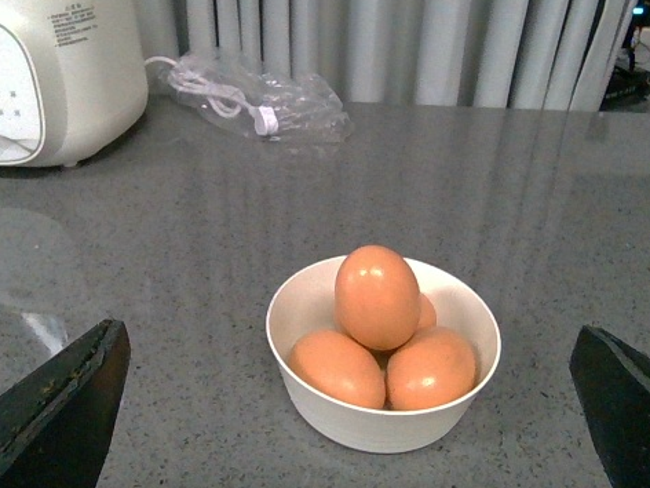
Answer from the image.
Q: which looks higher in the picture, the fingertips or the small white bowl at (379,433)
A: the fingertips
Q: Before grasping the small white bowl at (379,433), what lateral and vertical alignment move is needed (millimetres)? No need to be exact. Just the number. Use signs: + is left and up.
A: [-29, -141]
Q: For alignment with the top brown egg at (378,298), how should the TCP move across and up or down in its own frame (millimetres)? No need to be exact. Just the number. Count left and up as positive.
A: [-30, -94]
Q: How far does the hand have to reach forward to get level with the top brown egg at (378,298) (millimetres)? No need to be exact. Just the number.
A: 131
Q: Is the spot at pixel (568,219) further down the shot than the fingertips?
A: no
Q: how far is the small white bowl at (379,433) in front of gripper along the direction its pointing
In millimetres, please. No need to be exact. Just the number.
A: 92
